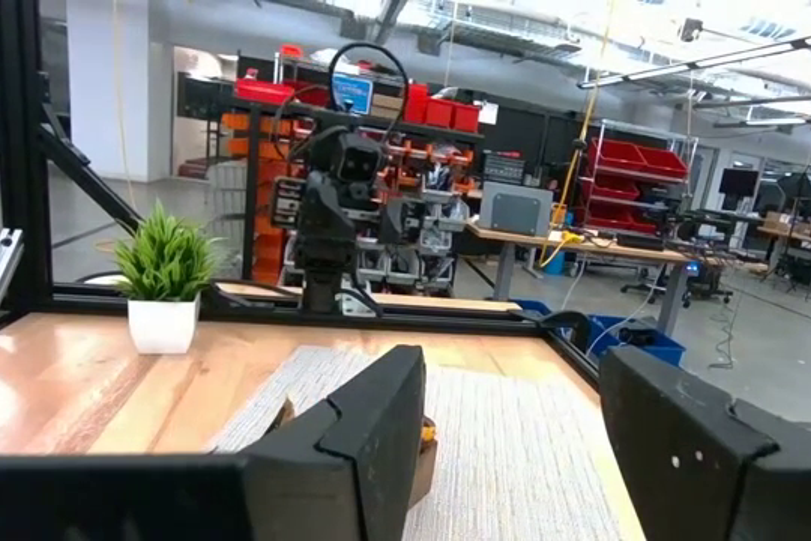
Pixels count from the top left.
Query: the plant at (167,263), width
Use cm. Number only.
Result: 10.3
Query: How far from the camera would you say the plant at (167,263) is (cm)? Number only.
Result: 54.1
